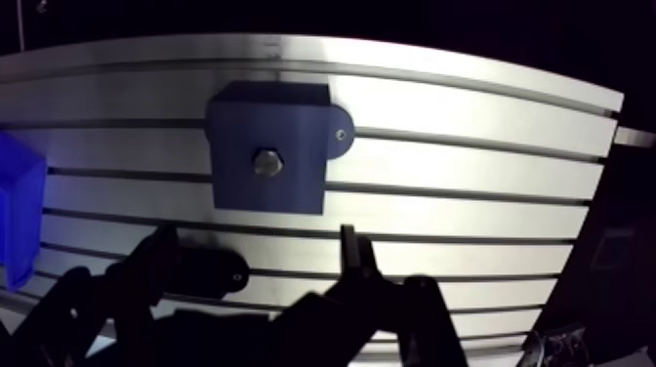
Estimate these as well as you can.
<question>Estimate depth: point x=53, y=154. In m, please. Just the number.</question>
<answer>0.300</answer>
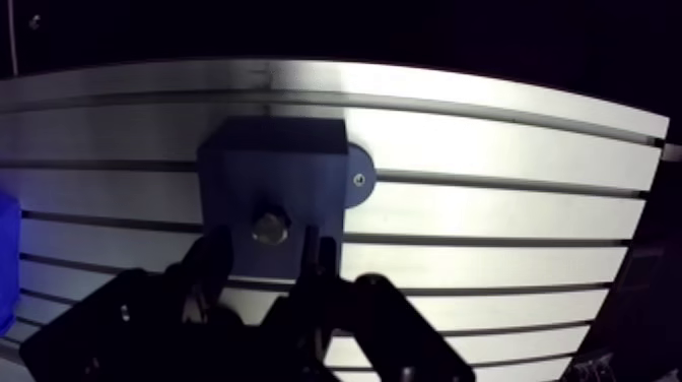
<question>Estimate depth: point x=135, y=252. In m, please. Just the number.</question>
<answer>0.289</answer>
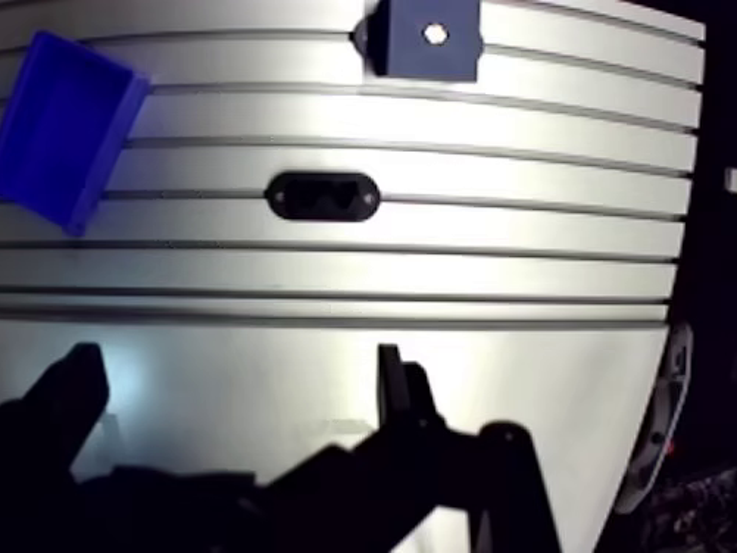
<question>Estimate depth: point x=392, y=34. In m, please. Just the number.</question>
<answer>0.416</answer>
